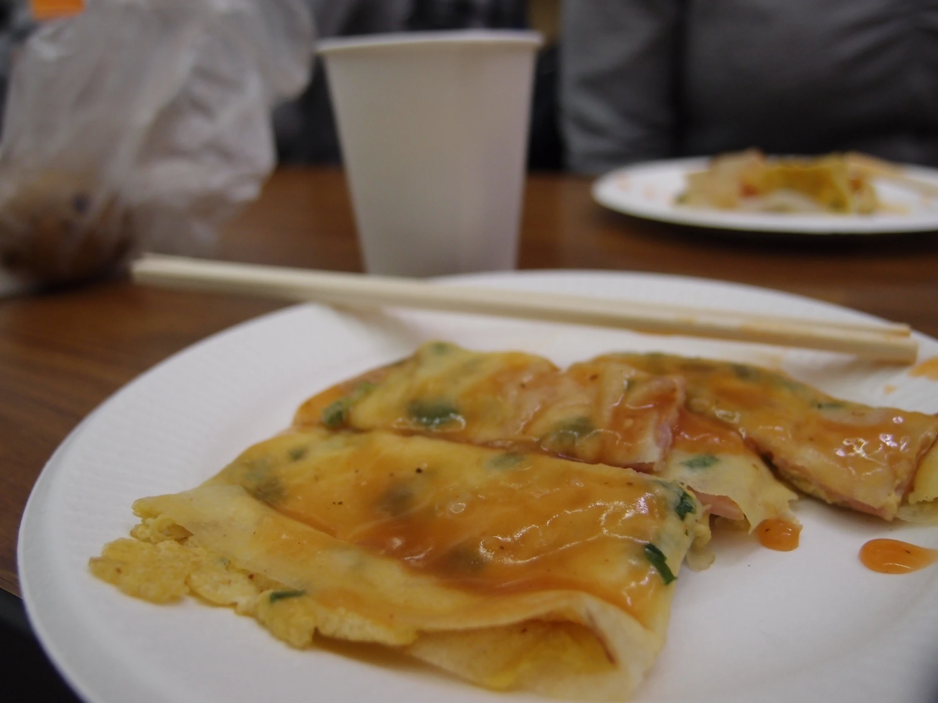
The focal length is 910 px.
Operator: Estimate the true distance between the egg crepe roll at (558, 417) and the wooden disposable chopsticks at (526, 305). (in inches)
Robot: 2.1
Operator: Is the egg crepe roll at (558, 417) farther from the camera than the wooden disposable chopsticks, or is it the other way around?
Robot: wooden disposable chopsticks
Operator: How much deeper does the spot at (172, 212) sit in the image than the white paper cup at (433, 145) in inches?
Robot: 2.5
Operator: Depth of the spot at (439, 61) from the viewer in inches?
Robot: 11.0
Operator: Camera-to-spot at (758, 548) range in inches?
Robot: 7.1
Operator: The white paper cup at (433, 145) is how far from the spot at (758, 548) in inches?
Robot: 6.7
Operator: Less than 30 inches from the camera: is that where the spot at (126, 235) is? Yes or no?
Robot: Yes.
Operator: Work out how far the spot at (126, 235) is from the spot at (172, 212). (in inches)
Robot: 0.8
